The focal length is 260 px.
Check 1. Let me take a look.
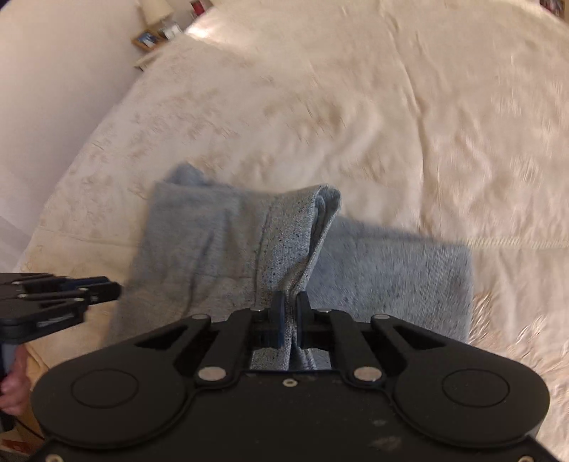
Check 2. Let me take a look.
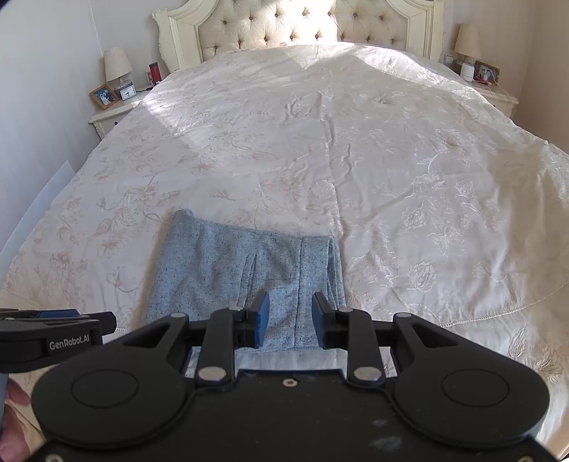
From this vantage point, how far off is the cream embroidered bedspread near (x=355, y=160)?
58.3cm
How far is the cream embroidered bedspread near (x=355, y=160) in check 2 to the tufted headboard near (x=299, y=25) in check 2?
133.2cm
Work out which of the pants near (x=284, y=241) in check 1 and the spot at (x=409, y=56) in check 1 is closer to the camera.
the pants near (x=284, y=241) in check 1
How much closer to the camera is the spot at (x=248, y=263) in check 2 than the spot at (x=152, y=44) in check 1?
87.9cm
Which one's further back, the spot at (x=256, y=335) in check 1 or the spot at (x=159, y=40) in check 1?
the spot at (x=159, y=40) in check 1
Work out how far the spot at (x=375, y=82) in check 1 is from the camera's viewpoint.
33.2cm
